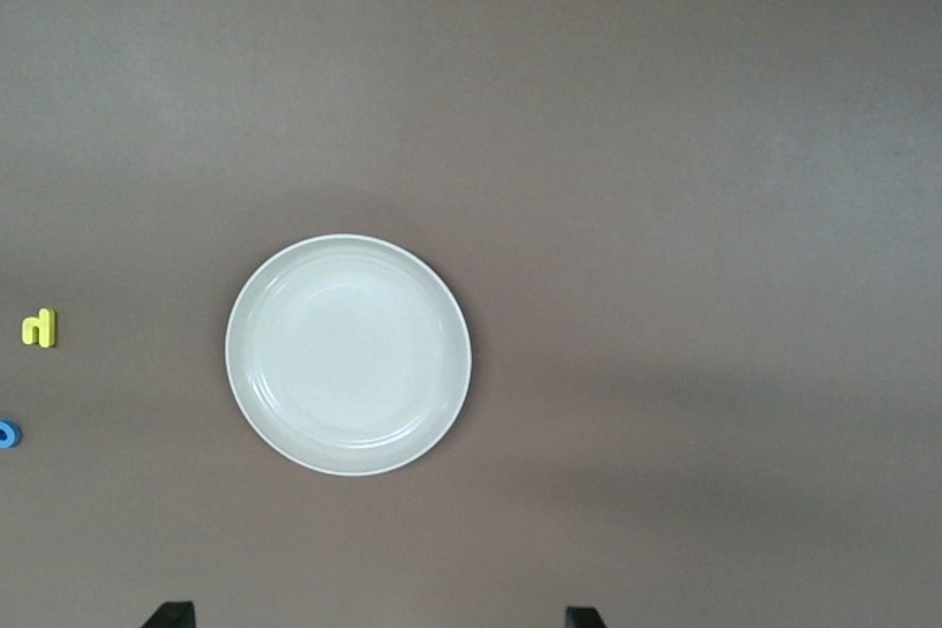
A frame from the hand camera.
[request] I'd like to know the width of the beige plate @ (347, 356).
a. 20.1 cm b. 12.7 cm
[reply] a
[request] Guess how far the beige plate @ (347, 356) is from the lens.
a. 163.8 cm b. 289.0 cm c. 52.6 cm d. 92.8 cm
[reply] c
